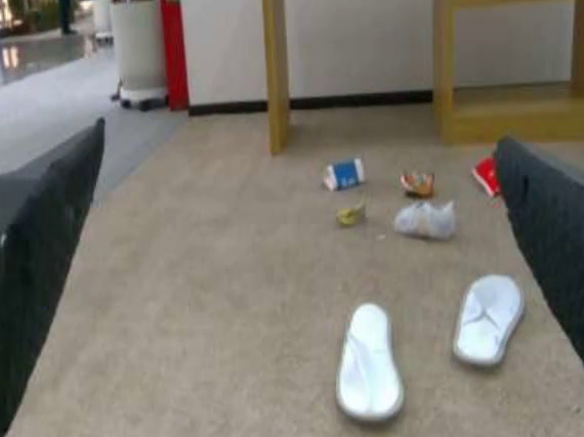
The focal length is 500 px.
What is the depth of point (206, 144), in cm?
195.5
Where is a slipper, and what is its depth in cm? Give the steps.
Location: (370, 387)
Endpoints: (341, 362), (393, 362)
Size in the image = 393 - 341 = 52 px
Actual size: about 8.0 cm
Depth = focal length * actual size / size in the image = 500 * 8.0 / 52 = 76.9 cm
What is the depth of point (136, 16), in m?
2.594
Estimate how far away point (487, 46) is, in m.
2.151
